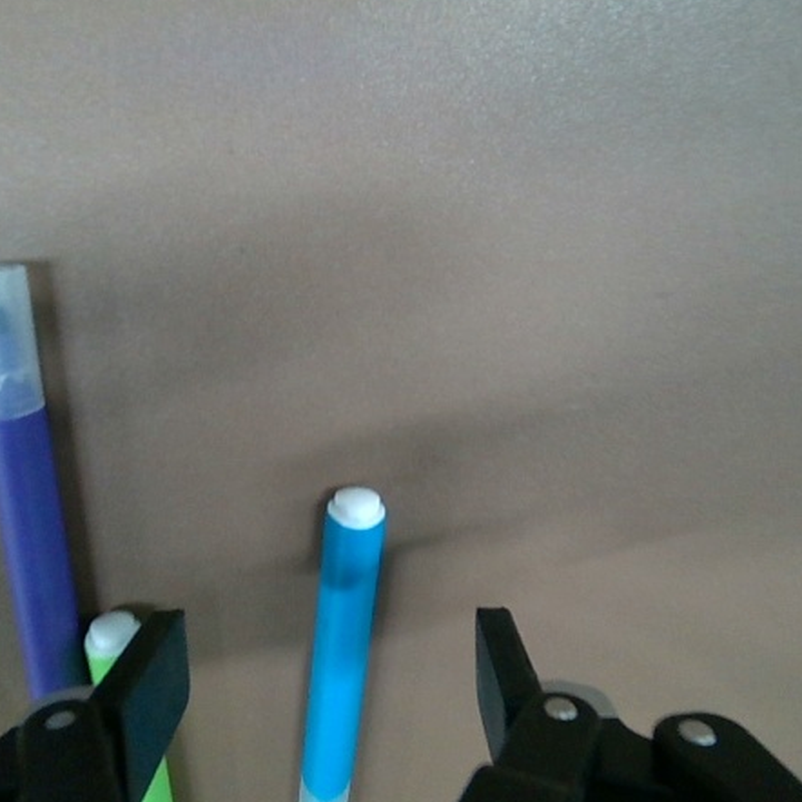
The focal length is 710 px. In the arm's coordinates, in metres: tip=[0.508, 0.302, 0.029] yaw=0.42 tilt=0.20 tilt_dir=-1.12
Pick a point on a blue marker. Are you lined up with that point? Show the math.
Blue marker: at (354, 523)
Spot straight below the gripper: (333, 578)
Gap right in the image ≈ 0.006 m
Gap up in the image ≈ 0.017 m
Image right, in the arm's axes = (cos(yaw), sin(yaw)) = (cos(0.42), sin(0.42)) = (0.913, 0.408)
Image up, in the arm's axes = (-sin(yaw), cos(yaw)) = (-0.408, 0.913)
Move = gap right * image right + gap up * image up = 0.006 * (0.913, 0.408) + 0.017 * (-0.408, 0.913) = (-0.001, 0.018) m
New position = tip + move = (0.508, 0.302) + (-0.001, 0.018) = (0.507, 0.320) m
Distance to move = sqrt((-0.001)^2 + 0.018^2) = 0.018 m
Lined up (within 0.02 m)? 0.018 < 0.02, so yes
